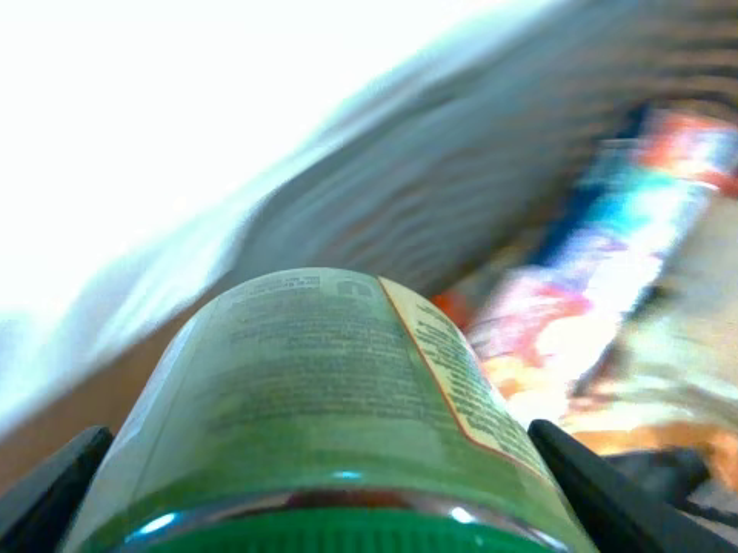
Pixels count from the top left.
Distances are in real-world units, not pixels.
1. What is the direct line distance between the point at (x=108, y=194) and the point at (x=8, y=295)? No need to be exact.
12 cm
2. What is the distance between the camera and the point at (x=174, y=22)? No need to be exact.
30 cm
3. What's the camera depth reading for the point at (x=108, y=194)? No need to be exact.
37 cm
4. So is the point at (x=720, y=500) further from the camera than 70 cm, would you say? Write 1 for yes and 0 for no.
0
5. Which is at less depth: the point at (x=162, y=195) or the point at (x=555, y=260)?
the point at (x=555, y=260)
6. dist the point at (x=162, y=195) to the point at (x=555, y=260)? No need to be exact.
31 cm
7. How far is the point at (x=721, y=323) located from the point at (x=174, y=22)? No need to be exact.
40 cm
